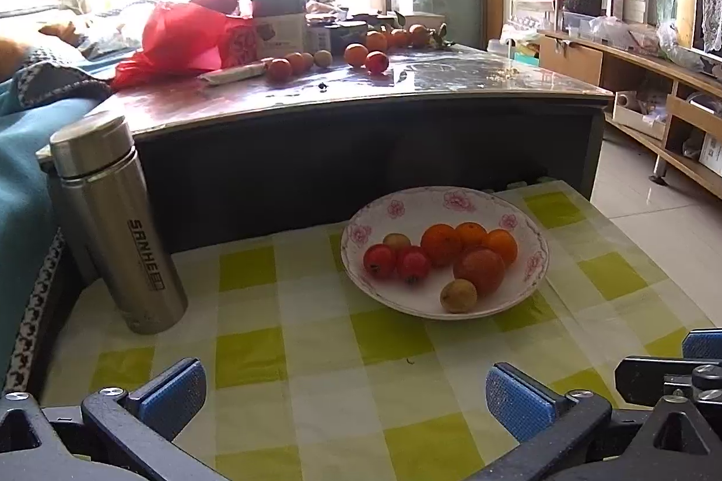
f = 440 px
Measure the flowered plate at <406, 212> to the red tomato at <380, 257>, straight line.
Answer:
0.089m.
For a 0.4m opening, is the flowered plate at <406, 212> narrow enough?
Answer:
Yes.
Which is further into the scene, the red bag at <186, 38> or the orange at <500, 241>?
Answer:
The red bag.
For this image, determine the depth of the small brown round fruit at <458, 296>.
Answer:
0.320m.
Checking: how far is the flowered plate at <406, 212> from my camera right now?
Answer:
0.430m.
